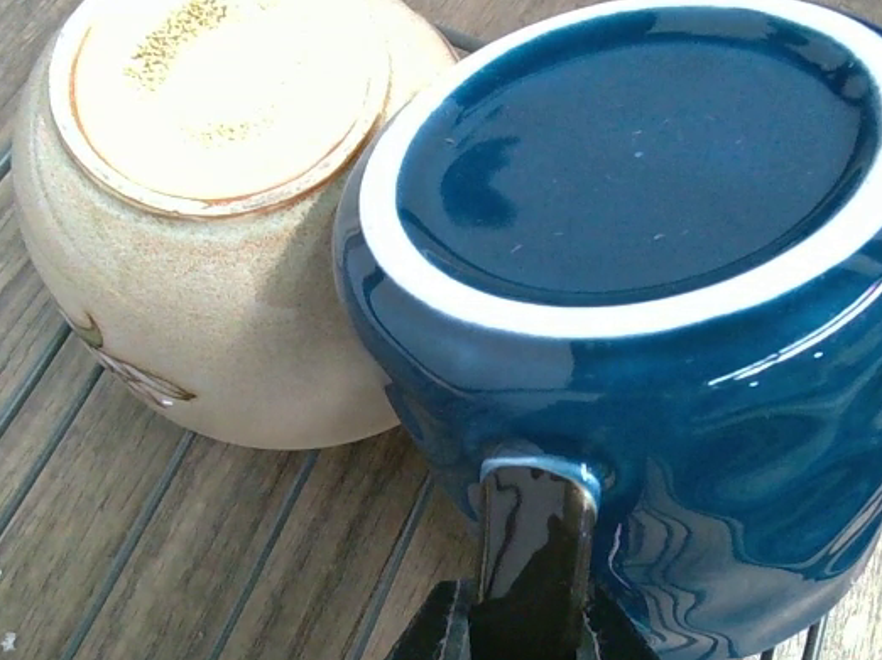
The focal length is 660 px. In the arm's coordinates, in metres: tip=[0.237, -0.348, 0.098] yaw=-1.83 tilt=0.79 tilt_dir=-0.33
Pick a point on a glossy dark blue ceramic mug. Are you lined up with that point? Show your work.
Glossy dark blue ceramic mug: at (651, 257)
Where the gripper would land, going straight down: (521, 621)
Offset right in the image ≈ 0.015 m
Offset up in the image ≈ 0.041 m
Image right, in the arm's axes = (cos(yaw), sin(yaw)) = (cos(-1.83), sin(-1.83)) = (-0.256, -0.967)
Image up, in the arm's axes = (-sin(yaw), cos(yaw)) = (0.967, -0.256)
Move = offset right × image right + offset up × image up = 0.015 × (-0.256, -0.967) + 0.041 × (0.967, -0.256) = (0.036, -0.025) m
Goal = tip + move = (0.237, -0.348) + (0.036, -0.025) = (0.273, -0.373) m
Length of the move = √(0.036² + (-0.025)²) = 0.044 m
Lined up (within 0.02 m)? 0.044 ≥ 0.02, so no
